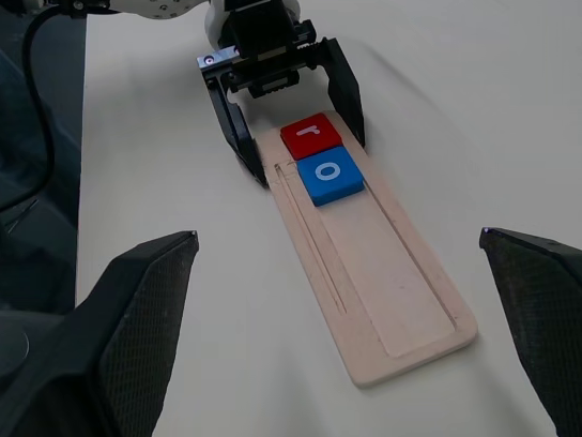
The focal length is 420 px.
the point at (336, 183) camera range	236 millimeters
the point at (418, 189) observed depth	236 millimeters
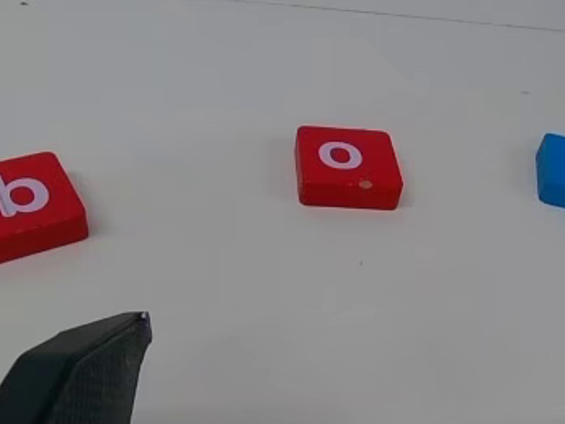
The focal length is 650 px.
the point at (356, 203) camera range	206 millimeters
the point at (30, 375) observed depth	72 millimeters
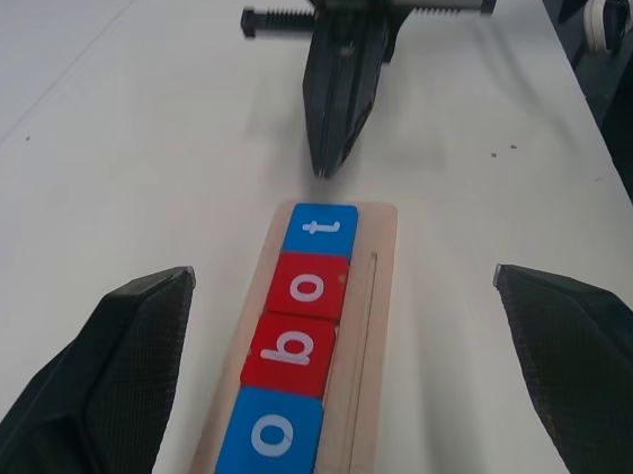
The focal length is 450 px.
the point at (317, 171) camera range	204 millimeters
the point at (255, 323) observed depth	185 millimeters
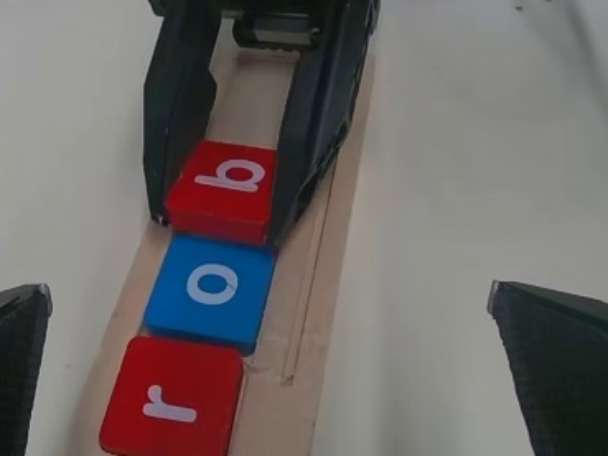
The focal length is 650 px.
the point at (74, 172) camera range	213 millimeters
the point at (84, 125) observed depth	225 millimeters
